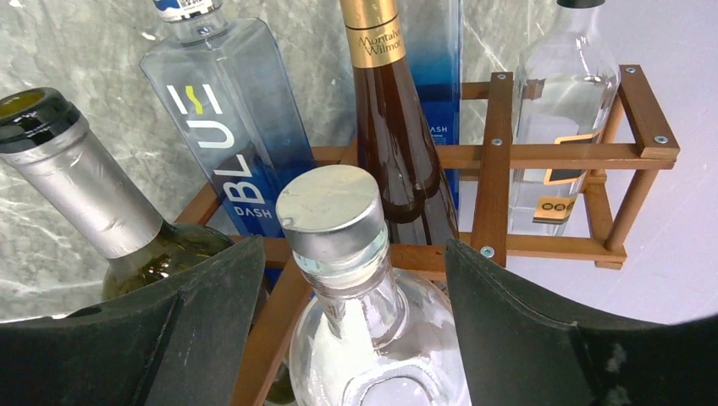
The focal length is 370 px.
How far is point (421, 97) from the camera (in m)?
0.299
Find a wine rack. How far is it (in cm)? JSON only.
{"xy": [484, 162], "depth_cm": 26.0}
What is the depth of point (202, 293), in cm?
9.6
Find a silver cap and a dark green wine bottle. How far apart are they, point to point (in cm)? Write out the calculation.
Silver cap: pixel (330, 213), depth ~ 10.8 cm
Dark green wine bottle: pixel (53, 150), depth ~ 12.7 cm
Difference across the image ~ 10.1 cm
Depth difference = 12.7 - 10.8 = 1.9 cm
Total distance = sqrt(difference across the image**2 + depth difference**2) = sqrt(10.1**2 + 1.9**2) = 10.3 cm
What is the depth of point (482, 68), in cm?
44.2
